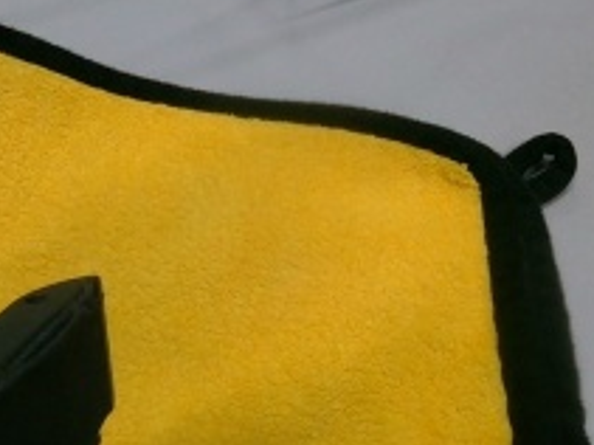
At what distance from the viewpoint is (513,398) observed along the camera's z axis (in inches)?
6.13

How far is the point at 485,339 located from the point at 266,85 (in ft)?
0.43

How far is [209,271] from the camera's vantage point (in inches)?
6.73

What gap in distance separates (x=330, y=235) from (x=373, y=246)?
0.01 meters

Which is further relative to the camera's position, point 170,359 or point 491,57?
point 491,57

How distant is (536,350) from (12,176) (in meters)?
0.16

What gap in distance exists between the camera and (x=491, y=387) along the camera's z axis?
0.16 meters

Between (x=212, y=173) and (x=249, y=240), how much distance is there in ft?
0.09

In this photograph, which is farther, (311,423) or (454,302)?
(454,302)

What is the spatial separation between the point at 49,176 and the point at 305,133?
8.1 centimetres

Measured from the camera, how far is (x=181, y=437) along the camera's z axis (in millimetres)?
130

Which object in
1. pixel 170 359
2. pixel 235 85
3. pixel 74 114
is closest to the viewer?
pixel 170 359

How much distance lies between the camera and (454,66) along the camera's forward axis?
263 mm

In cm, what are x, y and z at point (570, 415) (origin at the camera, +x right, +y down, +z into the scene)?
(7.3, 5.2, 15.8)

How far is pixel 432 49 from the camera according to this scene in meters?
0.27

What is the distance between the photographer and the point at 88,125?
7.79 inches

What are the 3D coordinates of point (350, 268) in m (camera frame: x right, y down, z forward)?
(0.015, 0.014, 0.175)

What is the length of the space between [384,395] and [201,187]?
8.3 cm

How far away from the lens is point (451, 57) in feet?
0.88

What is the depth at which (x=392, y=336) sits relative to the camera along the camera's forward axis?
161 millimetres

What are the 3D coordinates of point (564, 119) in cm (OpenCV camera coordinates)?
(10.8, -4.1, 24.6)

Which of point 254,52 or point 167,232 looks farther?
point 254,52

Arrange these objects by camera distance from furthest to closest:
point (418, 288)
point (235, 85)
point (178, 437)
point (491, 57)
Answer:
1. point (491, 57)
2. point (235, 85)
3. point (418, 288)
4. point (178, 437)
